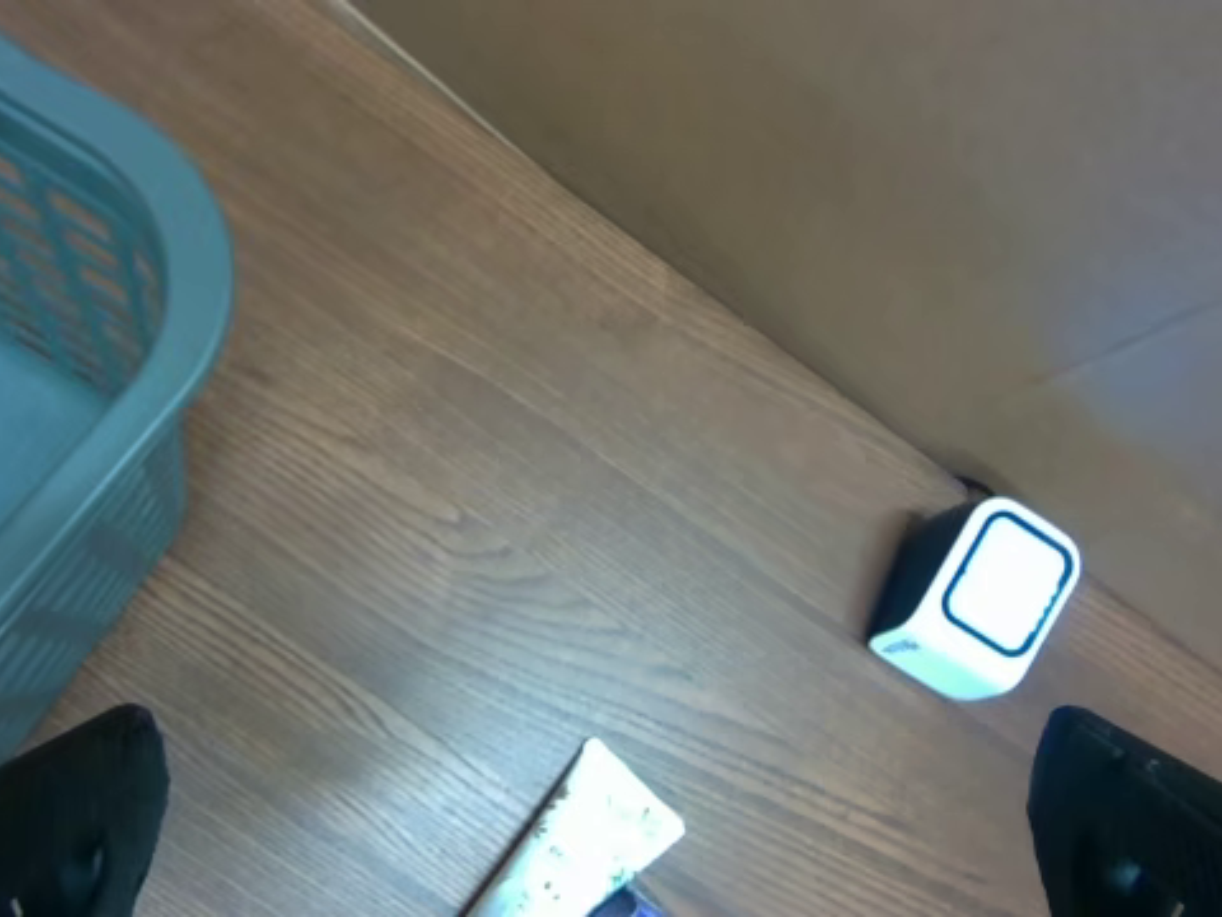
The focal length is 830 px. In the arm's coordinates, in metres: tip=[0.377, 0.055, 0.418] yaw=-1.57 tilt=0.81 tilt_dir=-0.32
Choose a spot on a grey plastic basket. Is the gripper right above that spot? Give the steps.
Grey plastic basket: pixel (1, 243)
Spot straight below the gripper: (351, 725)
Offset right in the picture ≈ -0.172 m
Offset up in the picture ≈ 0.194 m
Picture right, in the arm's axes = (cos(yaw), sin(yaw)) = (cos(-1.57), sin(-1.57)) = (0.001, -1.000)
Picture up, in the arm's axes = (-sin(yaw), cos(yaw)) = (1.000, 0.001)
Move = offset right * picture right + offset up * picture up = -0.172 * (0.001, -1.000) + 0.194 * (1.000, 0.001) = (0.194, 0.172) m
New position = tip + move = (0.377, 0.055) + (0.194, 0.172) = (0.571, 0.227) m
Length of the move = sqrt(0.194^2 + 0.172^2) = 0.259 m
Lined up (within 0.02 m)? 0.259 >= 0.02, so no
